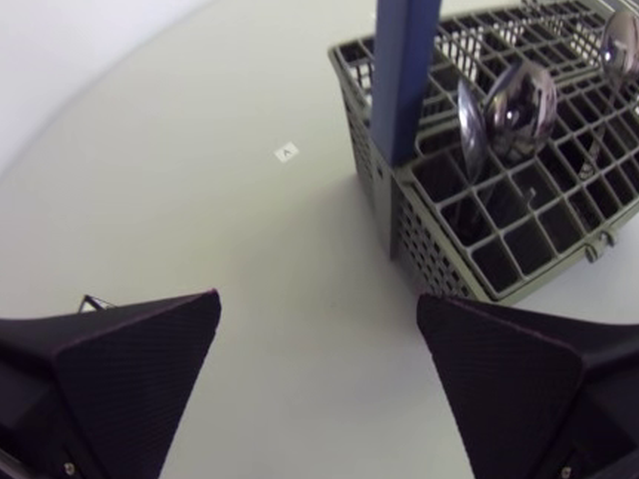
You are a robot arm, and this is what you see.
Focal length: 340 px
Measured from the camera, the closer of the surface at x=187, y=190 and the surface at x=386, y=402 is the surface at x=386, y=402.
The front-to-back separation from the surface at x=33, y=217 back to the surface at x=82, y=89 is 89 millimetres.
From the viewpoint of this photo, the surface at x=151, y=450 is 62 millimetres away.
